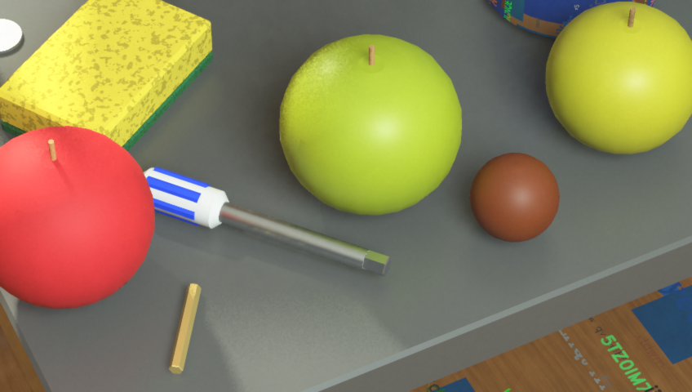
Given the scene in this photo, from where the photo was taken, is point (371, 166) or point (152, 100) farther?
point (152, 100)

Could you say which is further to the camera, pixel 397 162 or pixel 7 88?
pixel 7 88

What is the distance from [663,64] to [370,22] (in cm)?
16.9

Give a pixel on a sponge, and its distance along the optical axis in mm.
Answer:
(108,70), 964 mm

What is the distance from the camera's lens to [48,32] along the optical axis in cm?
102.0

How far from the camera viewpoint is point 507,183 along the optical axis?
0.90m

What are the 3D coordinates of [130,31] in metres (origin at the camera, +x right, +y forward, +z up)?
(-0.102, 0.982, 0.078)

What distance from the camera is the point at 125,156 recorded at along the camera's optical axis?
2.885ft

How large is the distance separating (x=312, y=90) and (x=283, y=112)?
0.02m

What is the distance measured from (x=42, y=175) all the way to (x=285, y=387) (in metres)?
0.14

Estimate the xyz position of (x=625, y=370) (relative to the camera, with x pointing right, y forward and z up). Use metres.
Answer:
(0.237, 1.757, -0.148)

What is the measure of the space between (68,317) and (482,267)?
0.18m

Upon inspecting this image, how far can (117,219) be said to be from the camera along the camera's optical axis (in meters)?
0.86

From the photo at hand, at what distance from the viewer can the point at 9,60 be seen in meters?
1.01

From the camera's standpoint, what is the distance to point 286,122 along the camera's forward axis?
0.91 meters

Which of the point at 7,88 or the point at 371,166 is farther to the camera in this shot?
the point at 7,88

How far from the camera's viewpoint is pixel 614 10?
3.077 ft

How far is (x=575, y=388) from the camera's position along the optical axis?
1.74m
